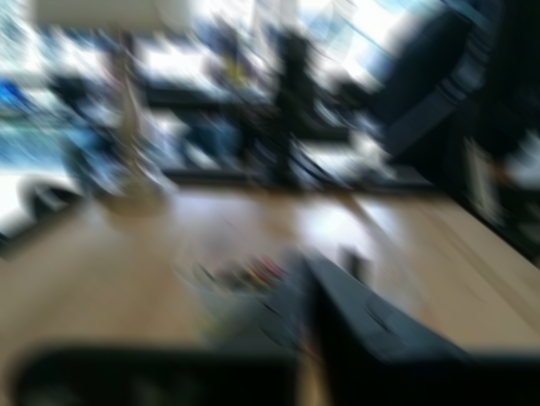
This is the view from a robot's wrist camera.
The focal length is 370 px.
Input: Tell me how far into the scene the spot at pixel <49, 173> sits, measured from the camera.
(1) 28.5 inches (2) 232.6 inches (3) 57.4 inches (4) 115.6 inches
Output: 4
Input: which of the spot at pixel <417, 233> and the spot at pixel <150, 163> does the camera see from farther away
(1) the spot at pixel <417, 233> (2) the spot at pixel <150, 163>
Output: 2
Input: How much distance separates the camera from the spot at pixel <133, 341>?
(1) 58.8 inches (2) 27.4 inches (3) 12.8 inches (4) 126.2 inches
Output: 3
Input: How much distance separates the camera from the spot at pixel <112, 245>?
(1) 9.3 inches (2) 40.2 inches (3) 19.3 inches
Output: 3
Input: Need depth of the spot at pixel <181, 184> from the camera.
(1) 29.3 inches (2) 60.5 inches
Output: 1
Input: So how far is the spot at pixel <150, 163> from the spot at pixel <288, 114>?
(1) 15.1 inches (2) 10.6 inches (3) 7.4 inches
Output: 1
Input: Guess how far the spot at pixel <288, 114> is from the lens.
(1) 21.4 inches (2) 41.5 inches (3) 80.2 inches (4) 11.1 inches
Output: 1
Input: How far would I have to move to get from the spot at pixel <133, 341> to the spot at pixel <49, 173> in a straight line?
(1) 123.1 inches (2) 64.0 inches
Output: 1
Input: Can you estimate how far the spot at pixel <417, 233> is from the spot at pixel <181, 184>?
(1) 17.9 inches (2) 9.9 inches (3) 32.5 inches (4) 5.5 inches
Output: 1
